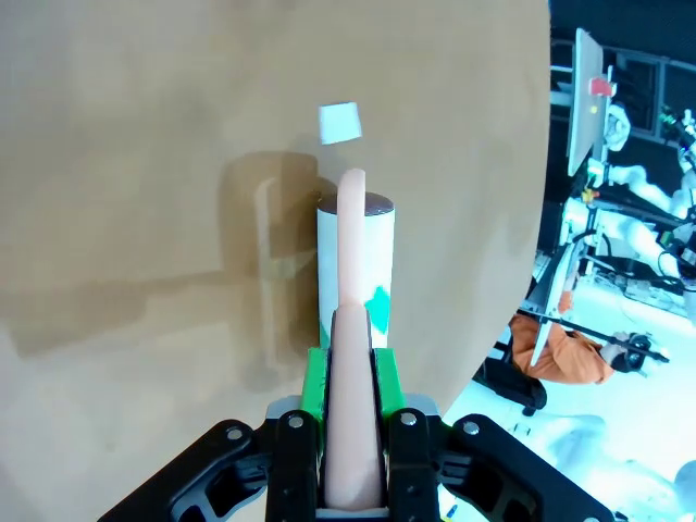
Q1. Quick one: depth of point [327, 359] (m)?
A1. Relative to the camera, point [327, 359] sits at a depth of 0.135 meters.

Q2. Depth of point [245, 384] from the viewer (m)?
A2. Looking through the camera, point [245, 384] is about 0.206 meters away.

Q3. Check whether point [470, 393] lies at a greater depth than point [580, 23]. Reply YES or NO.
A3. NO

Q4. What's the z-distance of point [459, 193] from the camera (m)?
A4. From the viewpoint of this photo, point [459, 193] is 0.358 meters away.

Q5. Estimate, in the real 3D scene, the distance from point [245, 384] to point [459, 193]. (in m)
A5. Measured in 3D, the distance from point [245, 384] to point [459, 193] is 0.260 meters.

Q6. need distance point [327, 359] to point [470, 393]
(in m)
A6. The distance separating point [327, 359] and point [470, 393] is roughly 0.729 meters.

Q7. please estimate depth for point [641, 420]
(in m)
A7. Point [641, 420] lies at roughly 2.366 meters from the camera.

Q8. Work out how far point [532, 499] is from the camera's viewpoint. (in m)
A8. Looking through the camera, point [532, 499] is about 0.072 meters away.

